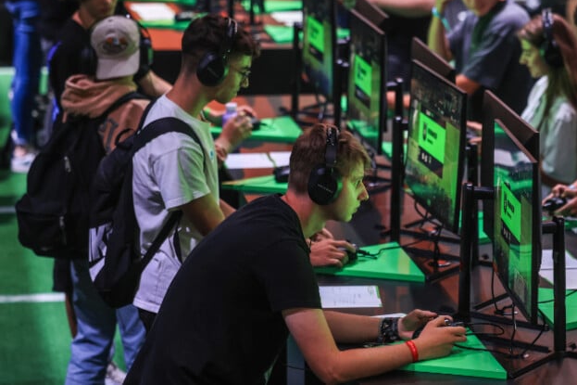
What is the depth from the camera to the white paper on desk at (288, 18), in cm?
1422.6
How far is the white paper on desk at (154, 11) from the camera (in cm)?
1427.0
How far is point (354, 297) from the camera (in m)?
7.08
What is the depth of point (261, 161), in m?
9.70
